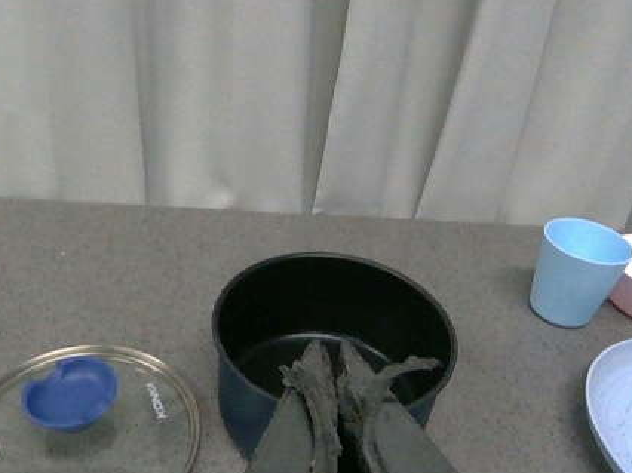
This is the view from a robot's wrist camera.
How far do you reckon point (x=233, y=113) is from the lidless pot at (x=389, y=307)? -> 0.289 m
From where this photo was taken, how far away is the lidless pot at (x=389, y=307)? -> 0.482 m
I'd like to know the distance between point (x=86, y=25) and point (x=453, y=251). -> 0.458 m
closer one? point (x=438, y=190) / point (x=86, y=25) -> Point (x=86, y=25)
Need depth of point (x=278, y=221) from the camera. -> 0.692 m
I want to know how far point (x=395, y=334) is from the camera. -> 0.485 m
Depth reading at point (x=233, y=113)? -> 0.640 m
depth from camera for point (x=453, y=251) -> 0.681 m
